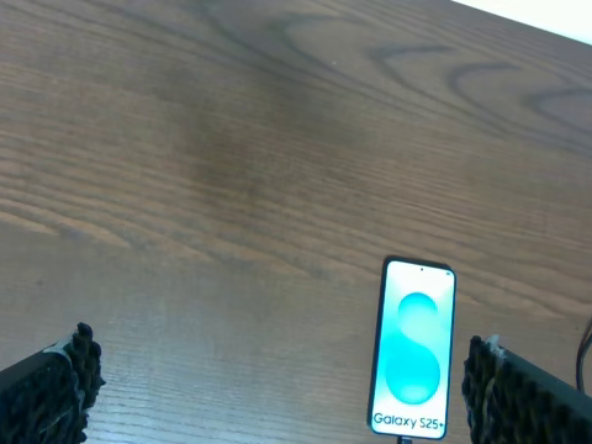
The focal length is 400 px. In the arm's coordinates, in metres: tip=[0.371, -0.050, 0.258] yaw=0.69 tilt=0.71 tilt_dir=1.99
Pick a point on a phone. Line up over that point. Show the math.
Phone: at (412, 357)
Going straight down, the gripper lands at: (214, 327)
Gap right in the image ≈ 0.184 m
Gap up in the image ≈ -0.026 m
Image right, in the arm's axes = (cos(yaw), sin(yaw)) = (cos(0.69), sin(0.69)) = (0.771, 0.637)
Image up, in the arm's axes = (-sin(yaw), cos(yaw)) = (-0.637, 0.771)
Move = gap right × image right + gap up × image up = 0.184 × (0.771, 0.637) + (-0.026) × (-0.637, 0.771) = (0.158, 0.097) m
Target = tip + move = (0.371, -0.050) + (0.158, 0.097) = (0.529, 0.047) m
Length of the move = √(0.158² + 0.097²) = 0.185 m
Already lined up (within 0.02 m)? 0.185 ≥ 0.02, so no
